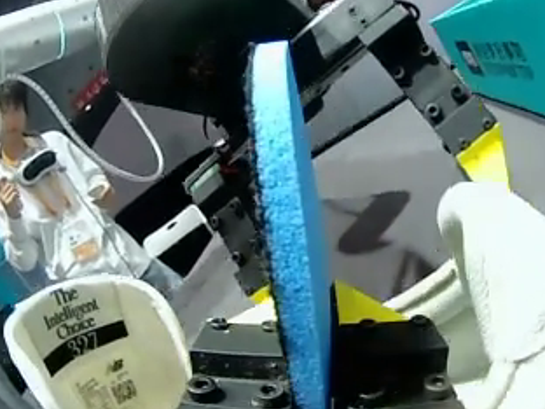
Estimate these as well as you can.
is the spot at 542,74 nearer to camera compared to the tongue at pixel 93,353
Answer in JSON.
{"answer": false}

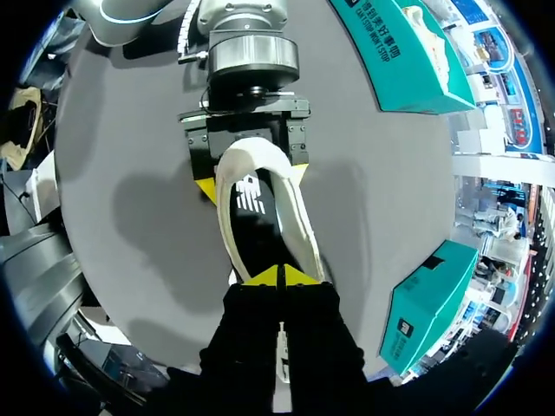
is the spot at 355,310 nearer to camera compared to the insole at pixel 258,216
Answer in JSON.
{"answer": false}

